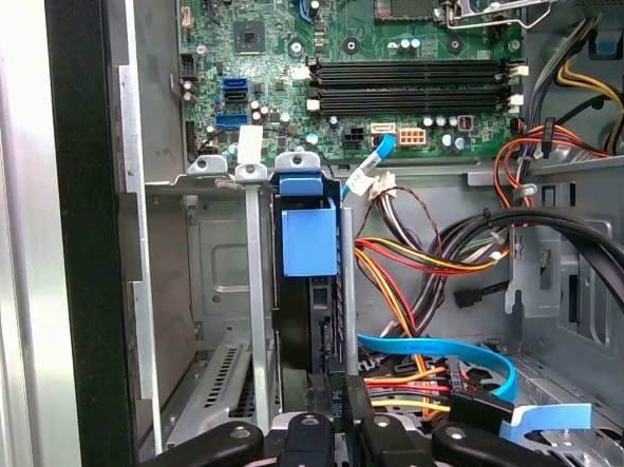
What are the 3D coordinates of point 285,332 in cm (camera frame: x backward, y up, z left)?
(-16.9, -4.0, 1.1)

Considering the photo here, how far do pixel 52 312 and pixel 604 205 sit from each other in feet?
1.25

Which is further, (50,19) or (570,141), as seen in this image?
(570,141)

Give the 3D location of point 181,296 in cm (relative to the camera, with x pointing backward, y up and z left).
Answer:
(-28.3, -4.3, 8.9)

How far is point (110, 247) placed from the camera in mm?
144

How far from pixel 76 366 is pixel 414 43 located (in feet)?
0.92

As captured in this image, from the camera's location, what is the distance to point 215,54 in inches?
11.46

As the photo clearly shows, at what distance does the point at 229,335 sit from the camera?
0.32m

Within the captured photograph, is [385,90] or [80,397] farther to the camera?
[385,90]

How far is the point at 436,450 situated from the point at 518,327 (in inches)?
10.54

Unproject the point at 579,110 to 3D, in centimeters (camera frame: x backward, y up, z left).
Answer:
(-31.3, 9.4, -20.3)

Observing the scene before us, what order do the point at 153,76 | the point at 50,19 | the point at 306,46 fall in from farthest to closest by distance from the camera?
the point at 306,46 → the point at 153,76 → the point at 50,19

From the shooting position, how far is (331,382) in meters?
0.16

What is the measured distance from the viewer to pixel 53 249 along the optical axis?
0.32 meters

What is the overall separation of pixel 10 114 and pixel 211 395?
0.26 metres

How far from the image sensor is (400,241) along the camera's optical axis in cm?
29.0

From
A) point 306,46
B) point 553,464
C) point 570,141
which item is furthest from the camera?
point 306,46

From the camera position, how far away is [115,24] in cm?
14.4

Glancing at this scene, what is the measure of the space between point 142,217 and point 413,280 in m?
0.22

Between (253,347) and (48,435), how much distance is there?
26.7 centimetres

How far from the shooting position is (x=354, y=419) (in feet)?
0.39

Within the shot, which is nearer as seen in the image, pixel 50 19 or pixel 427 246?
pixel 50 19

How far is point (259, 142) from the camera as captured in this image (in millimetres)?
240
